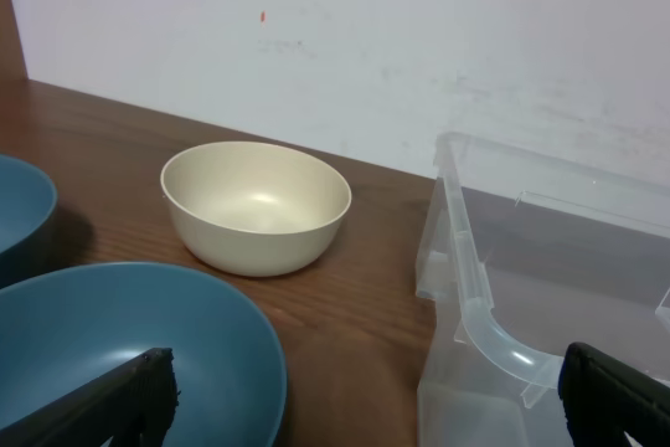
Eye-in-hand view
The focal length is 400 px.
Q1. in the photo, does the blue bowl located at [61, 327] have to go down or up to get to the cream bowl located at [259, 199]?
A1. up

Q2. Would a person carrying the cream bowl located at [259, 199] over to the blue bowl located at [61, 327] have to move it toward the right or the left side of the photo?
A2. left

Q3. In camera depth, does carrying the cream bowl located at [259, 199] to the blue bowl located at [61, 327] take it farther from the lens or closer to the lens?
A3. closer

